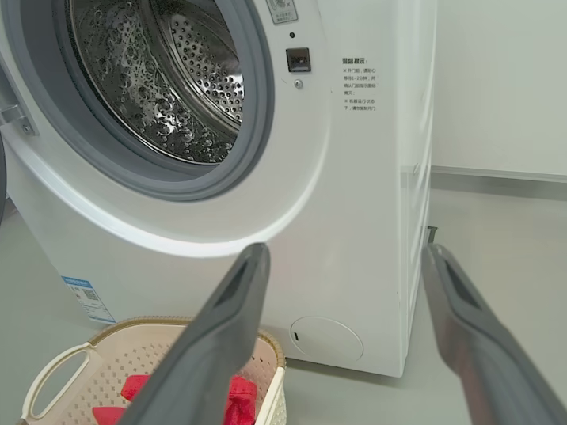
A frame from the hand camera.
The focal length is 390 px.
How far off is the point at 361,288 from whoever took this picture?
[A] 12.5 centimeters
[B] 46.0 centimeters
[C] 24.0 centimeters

B

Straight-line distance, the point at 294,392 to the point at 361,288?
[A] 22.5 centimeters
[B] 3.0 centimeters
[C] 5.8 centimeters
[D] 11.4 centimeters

A

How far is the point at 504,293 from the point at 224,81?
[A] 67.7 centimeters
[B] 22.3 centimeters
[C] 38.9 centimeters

A

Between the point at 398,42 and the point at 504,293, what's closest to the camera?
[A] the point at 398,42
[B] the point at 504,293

A

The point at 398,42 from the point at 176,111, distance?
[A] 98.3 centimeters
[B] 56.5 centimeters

B

